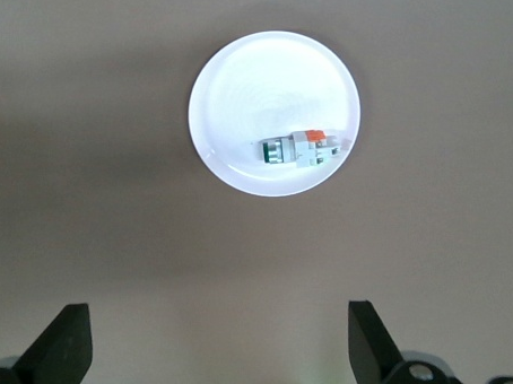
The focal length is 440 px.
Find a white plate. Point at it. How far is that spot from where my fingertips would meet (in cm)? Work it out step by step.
Where the fingertips would meet: pixel (220, 309), depth ≈ 16.4 cm
White plate: pixel (275, 84), depth ≈ 47.1 cm
Forward = object depth - fingertip depth = 47.1 - 16.4 = 30.7 cm
Right of the fingertips ≈ 3.9 cm
Down from the fingertips ≈ -13.1 cm
Straight-line distance = √(forward² + right² + down²) = √(30.7² + 3.9² + (-13.1)²) = 33.6 cm
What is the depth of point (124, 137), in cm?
50.1
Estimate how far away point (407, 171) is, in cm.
50.7
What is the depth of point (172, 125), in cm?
49.6
